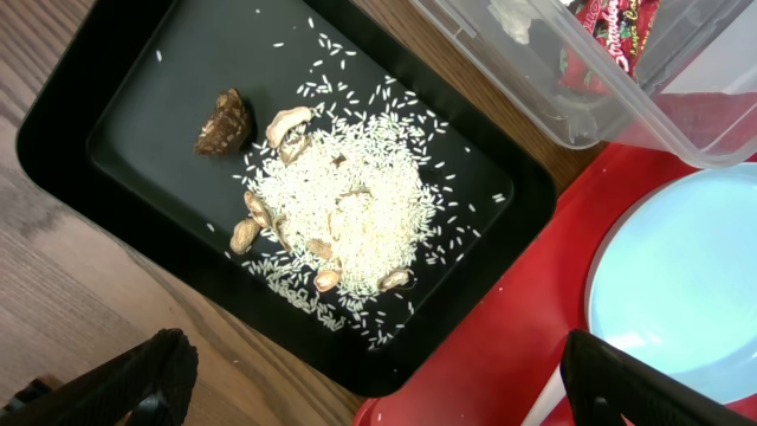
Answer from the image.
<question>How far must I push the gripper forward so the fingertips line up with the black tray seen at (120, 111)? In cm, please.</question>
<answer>approximately 17.7 centimeters</answer>
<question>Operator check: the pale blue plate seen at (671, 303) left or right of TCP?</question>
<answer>right</answer>
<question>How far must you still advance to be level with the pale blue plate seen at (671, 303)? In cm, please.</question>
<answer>approximately 15.9 centimeters</answer>
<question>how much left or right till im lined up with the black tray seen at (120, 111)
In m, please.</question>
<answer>left: 0.166 meters</answer>
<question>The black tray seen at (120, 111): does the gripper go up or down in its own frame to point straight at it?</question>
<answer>up</answer>
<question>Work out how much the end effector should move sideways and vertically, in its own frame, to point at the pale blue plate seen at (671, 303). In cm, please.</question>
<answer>right: 22.2 centimeters, down: 11.5 centimeters</answer>
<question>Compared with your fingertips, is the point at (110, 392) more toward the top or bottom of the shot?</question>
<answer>bottom</answer>
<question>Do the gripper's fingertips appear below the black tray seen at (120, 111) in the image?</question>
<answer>yes</answer>
